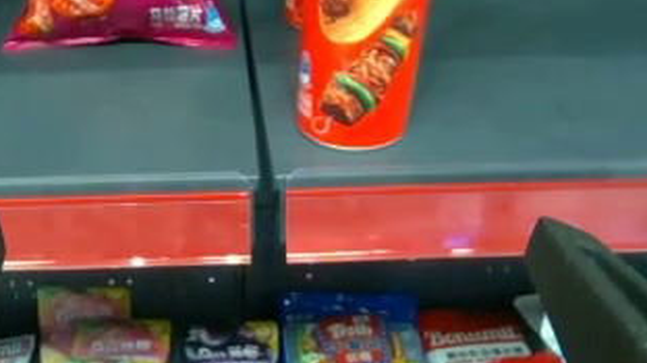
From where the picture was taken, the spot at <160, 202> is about 34.8 centimetres away.
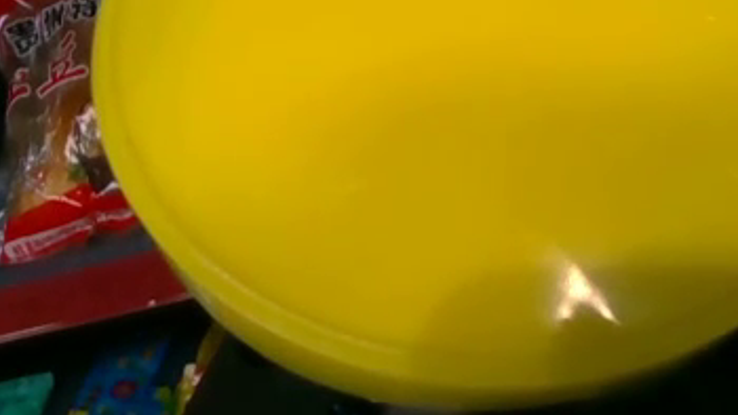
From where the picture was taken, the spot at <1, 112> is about 70.8 centimetres away.
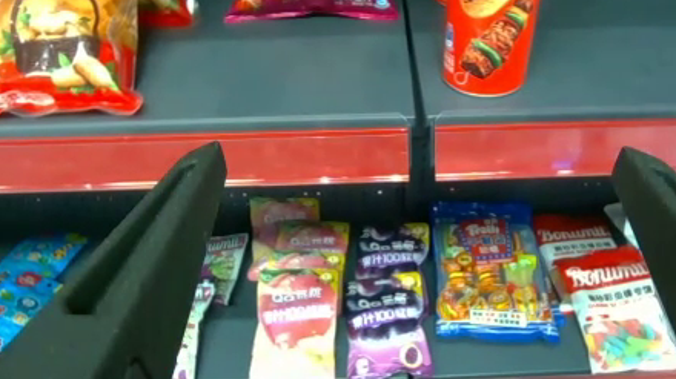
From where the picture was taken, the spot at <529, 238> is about 73.6 centimetres away.
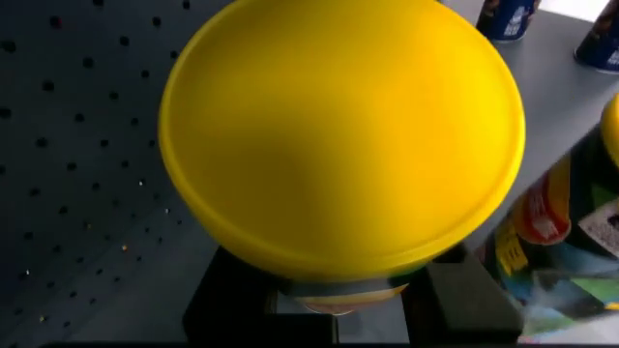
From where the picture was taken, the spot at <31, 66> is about 19.3 centimetres away.
